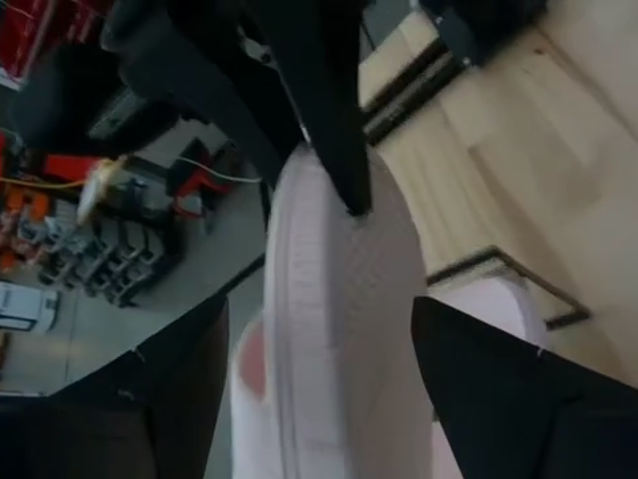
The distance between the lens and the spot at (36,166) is 2437 millimeters.
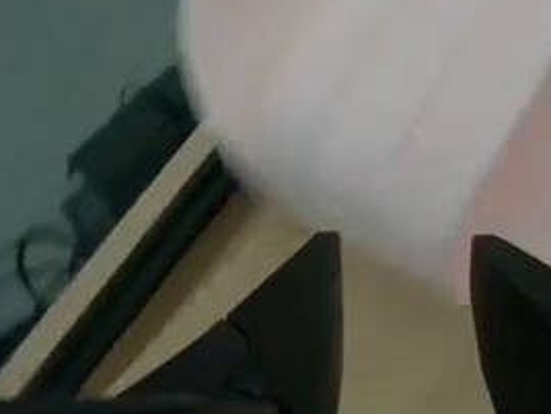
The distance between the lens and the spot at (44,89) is 1396 millimeters.
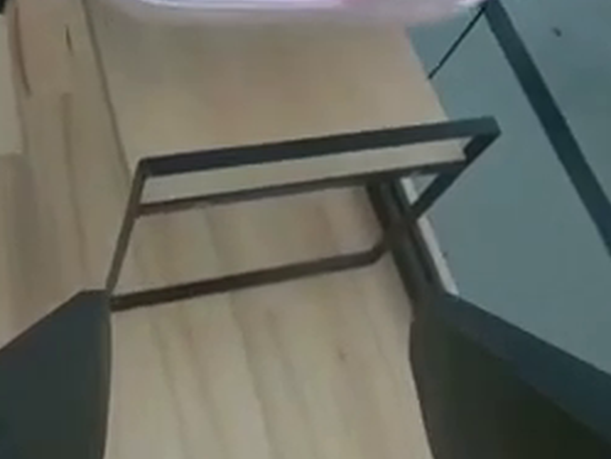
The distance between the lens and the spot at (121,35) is 422 millimeters.
